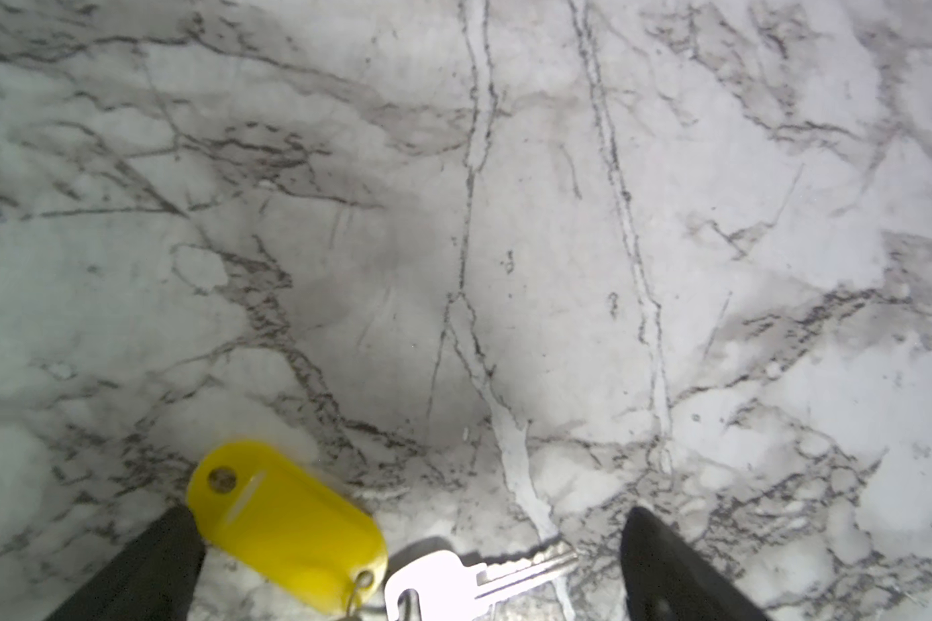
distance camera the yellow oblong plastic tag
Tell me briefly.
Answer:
Around 98 millimetres.
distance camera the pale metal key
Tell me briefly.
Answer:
Around 113 millimetres.
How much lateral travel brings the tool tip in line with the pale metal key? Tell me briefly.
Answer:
Just about 9 millimetres to the right.
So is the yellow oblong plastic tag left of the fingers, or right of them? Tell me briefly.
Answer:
I'd say left.
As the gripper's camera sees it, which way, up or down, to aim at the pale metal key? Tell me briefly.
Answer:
Looks like down.
